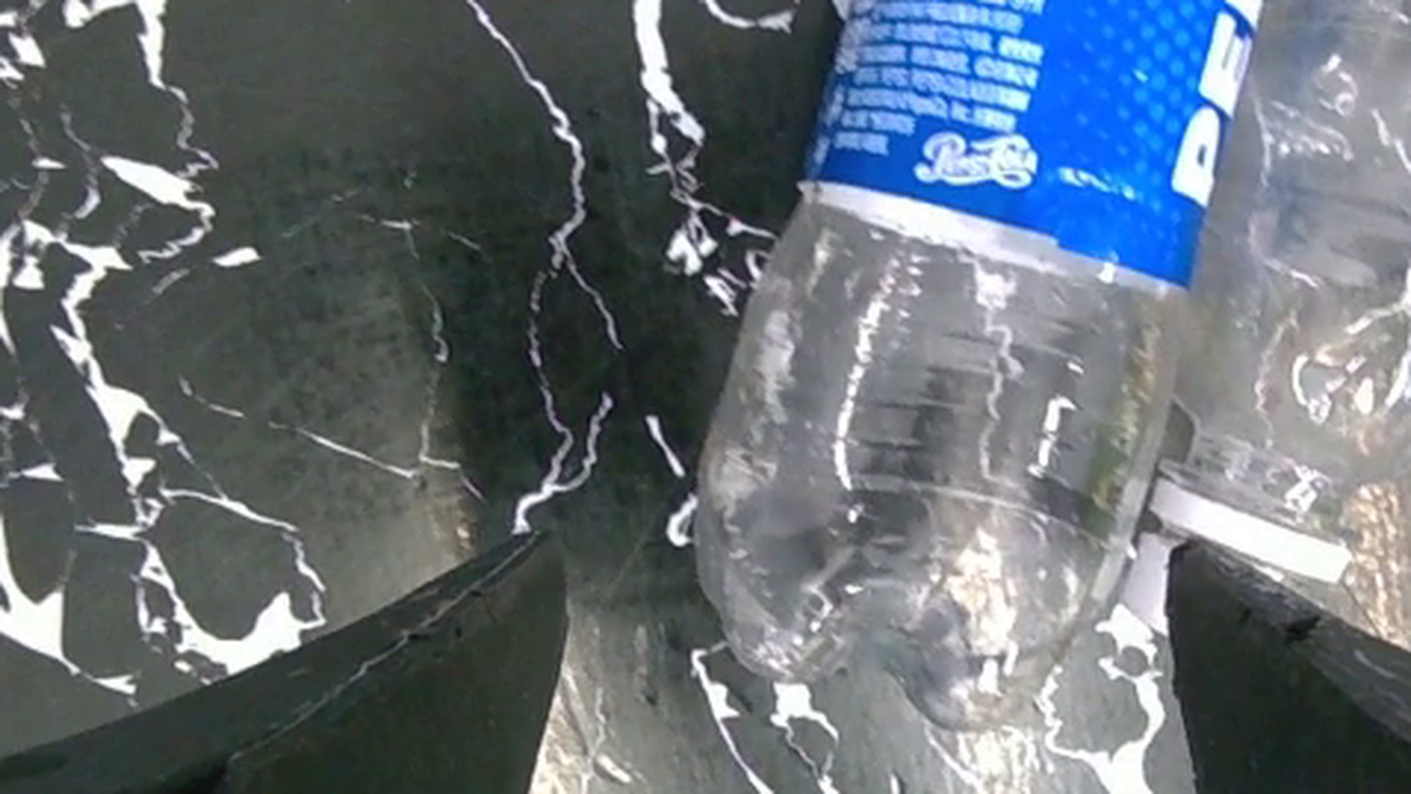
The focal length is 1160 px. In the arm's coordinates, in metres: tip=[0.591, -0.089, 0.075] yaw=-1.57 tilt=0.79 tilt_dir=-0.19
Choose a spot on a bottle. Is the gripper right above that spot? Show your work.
Bottle: pixel (934, 441)
Going straight down, the gripper lands at: (860, 564)
Offset right in the image ≈ 0.008 m
Offset up in the image ≈ 0.017 m
Image right, in the arm's axes = (cos(yaw), sin(yaw)) = (cos(-1.57), sin(-1.57)) = (0.001, -1.000)
Image up, in the arm's axes = (-sin(yaw), cos(yaw)) = (1.000, 0.001)
Move = offset right × image right + offset up × image up = 0.008 × (0.001, -1.000) + 0.017 × (1.000, 0.001) = (0.017, -0.008) m
Goal = tip + move = (0.591, -0.089) + (0.017, -0.008) = (0.608, -0.097) m
Distance to move = √(0.017² + (-0.008)²) = 0.019 m
Lined up (within 0.02 m)? 0.019 < 0.02, so yes
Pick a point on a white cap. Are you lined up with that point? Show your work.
White cap: pixel (1273, 544)
Going straight down, the gripper lands at: (860, 564)
Offset right in the image ≈ 0.064 m
Offset up in the image ≈ -0.001 m
Image right, in the arm's axes = (cos(yaw), sin(yaw)) = (cos(-1.57), sin(-1.57)) = (0.001, -1.000)
Image up, in the arm's axes = (-sin(yaw), cos(yaw)) = (1.000, 0.001)
Move = offset right × image right + offset up × image up = 0.064 × (0.001, -1.000) + (-0.001) × (1.000, 0.001) = (-0.001, -0.064) m
Goal = tip + move = (0.591, -0.089) + (-0.001, -0.064) = (0.590, -0.153) m
Distance to move = √((-0.001)² + (-0.064)²) = 0.064 m
Lined up (within 0.02 m)? 0.064 ≥ 0.02, so no
